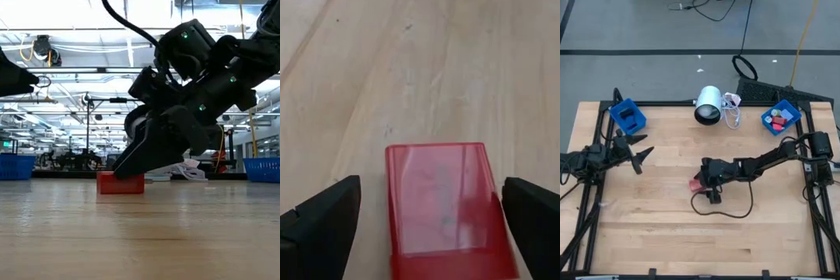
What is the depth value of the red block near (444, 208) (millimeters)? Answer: Its depth is about 103mm.
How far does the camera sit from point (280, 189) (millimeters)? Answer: Around 123mm.
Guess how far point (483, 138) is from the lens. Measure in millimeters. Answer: Around 153mm.
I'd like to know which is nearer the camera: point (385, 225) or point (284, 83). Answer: Closer: point (385, 225)
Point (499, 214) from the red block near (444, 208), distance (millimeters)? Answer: roughly 22mm
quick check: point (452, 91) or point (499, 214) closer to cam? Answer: Point (499, 214), I think.
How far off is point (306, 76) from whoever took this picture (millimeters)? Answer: Roughly 161mm.
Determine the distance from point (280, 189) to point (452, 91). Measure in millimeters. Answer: Roughly 111mm.
